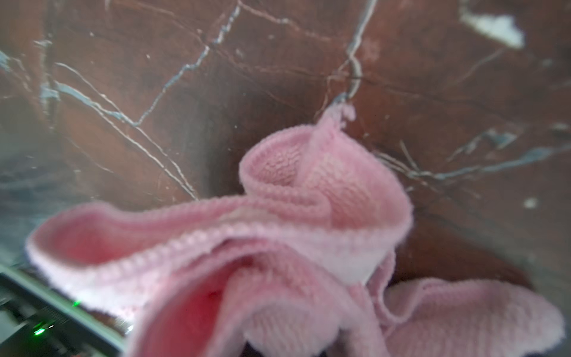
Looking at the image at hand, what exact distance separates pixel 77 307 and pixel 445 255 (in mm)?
337

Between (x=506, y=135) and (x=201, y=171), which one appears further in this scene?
(x=201, y=171)

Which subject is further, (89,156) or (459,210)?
(89,156)

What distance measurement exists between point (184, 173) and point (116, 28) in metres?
0.06

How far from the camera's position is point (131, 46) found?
0.08 metres

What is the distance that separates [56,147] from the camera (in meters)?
0.12

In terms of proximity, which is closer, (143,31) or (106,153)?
(143,31)

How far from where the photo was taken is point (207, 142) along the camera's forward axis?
0.08 metres

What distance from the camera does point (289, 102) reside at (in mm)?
67

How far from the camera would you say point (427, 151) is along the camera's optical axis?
61 mm

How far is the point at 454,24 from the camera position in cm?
4.8

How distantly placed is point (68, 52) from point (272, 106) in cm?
9.5

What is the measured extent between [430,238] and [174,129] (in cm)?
10.7

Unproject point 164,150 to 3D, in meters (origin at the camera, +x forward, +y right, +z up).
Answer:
(0.092, -0.054, 0.011)

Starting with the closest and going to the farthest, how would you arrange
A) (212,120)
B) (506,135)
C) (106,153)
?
1. (506,135)
2. (212,120)
3. (106,153)

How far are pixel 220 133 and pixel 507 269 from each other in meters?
0.11

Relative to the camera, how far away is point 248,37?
0.207 ft

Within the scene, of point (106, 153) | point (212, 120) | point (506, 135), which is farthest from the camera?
point (106, 153)

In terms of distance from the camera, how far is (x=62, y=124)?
10.6cm

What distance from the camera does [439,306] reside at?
0.07 meters

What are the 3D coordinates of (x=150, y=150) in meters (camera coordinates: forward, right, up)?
(0.095, -0.062, 0.011)

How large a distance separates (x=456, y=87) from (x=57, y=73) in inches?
6.21

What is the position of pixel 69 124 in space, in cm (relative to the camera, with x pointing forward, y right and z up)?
(10.5, -11.1, 2.5)
